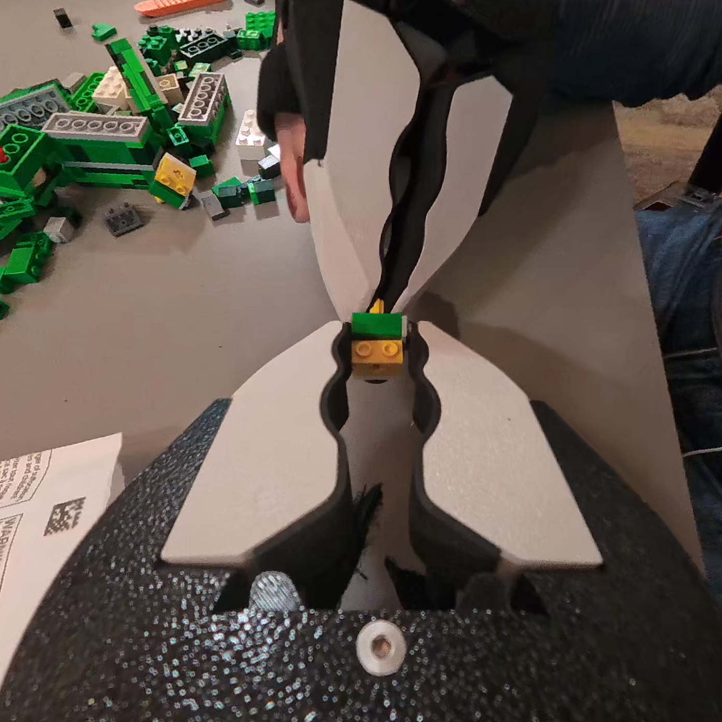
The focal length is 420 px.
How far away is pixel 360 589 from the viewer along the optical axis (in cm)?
14.5

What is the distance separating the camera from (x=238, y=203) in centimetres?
22.9

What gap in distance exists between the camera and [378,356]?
0.421ft

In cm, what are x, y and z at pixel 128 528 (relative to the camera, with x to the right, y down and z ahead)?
(-3.7, 2.7, 6.9)

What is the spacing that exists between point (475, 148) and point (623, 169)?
160 mm

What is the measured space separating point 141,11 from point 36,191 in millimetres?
207

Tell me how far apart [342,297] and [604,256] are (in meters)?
0.153

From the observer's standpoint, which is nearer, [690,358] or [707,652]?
[707,652]

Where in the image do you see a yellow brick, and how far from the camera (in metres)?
[376,354], 0.128 metres

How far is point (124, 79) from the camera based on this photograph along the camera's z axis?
0.802 feet

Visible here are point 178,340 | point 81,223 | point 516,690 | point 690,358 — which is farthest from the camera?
point 690,358

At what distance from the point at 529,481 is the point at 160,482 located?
6.7cm

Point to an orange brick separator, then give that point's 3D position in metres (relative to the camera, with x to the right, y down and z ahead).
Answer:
(182, 0), at (-0.136, -0.277, 0.324)

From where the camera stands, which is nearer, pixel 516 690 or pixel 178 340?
pixel 516 690

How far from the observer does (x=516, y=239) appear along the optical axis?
21.6 centimetres

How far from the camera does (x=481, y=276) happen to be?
0.205 metres

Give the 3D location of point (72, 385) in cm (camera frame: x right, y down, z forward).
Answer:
(-12.3, 1.0, 18.4)

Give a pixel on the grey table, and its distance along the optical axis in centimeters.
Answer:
(150, 346), 19.2 centimeters

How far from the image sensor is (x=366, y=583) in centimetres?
14.5

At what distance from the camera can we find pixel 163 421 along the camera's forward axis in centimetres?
17.5
